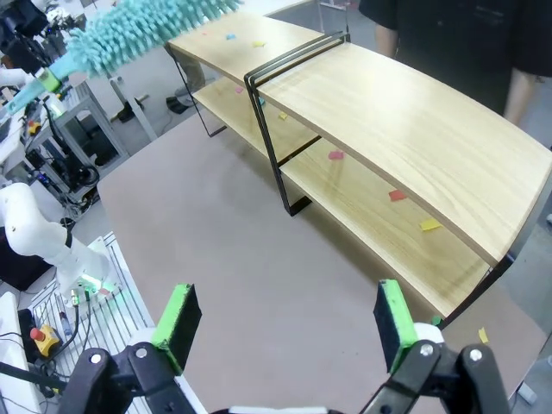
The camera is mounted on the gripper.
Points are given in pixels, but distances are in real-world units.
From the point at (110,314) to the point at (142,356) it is 0.888 meters.
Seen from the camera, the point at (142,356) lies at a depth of 0.088 meters.
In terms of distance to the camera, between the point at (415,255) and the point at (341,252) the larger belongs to the point at (341,252).
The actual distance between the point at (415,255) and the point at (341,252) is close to 0.217 meters.
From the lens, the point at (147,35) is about 0.371 meters away.
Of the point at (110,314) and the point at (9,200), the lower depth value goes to the point at (9,200).
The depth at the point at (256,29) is 0.582 meters.
